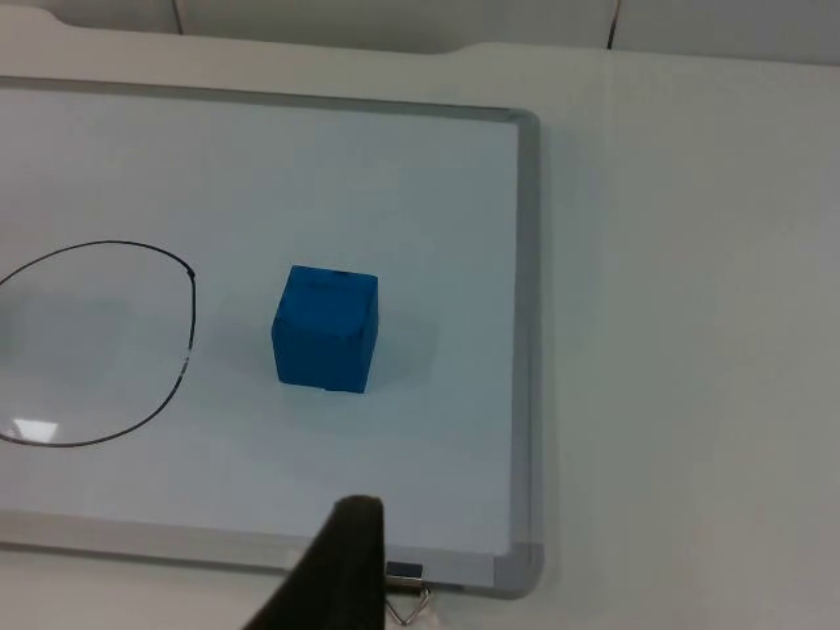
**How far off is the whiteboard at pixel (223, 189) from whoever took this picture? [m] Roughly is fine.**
0.56

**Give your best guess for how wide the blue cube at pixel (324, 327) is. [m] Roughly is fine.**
0.06

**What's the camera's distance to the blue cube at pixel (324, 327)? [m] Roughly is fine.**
0.42

